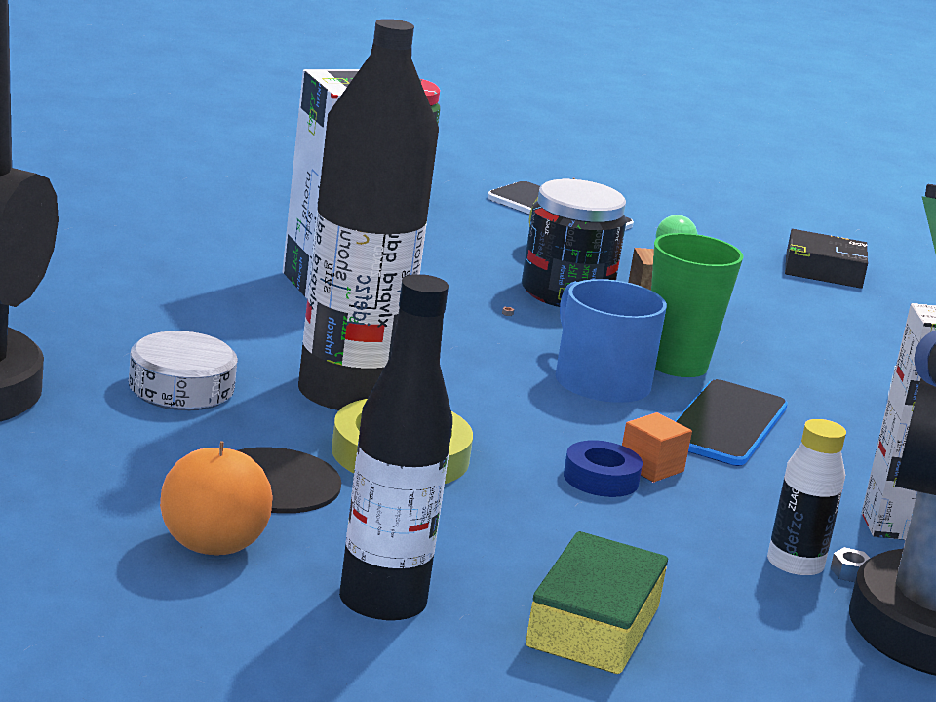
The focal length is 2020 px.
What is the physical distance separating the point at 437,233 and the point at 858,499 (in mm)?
605

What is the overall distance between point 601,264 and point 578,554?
0.558m

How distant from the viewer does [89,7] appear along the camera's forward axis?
2674mm

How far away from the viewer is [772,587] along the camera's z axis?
1.461m

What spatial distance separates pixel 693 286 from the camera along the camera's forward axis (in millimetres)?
1749

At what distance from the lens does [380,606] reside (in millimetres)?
1344

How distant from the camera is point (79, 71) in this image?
7.879 feet

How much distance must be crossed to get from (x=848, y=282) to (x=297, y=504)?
80.6 cm

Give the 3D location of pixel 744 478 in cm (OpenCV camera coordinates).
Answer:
(22.2, 10.2, 162.1)

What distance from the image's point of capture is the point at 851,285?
2.068 meters

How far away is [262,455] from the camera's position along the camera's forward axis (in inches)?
60.48

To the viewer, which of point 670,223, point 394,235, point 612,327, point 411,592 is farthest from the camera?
point 670,223

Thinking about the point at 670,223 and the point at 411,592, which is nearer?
the point at 411,592

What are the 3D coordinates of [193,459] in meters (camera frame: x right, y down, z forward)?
(-0.187, 0.074, 1.377)

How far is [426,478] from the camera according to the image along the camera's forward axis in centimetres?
131.2

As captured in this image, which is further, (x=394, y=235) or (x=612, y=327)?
(x=612, y=327)

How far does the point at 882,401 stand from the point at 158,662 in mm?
794
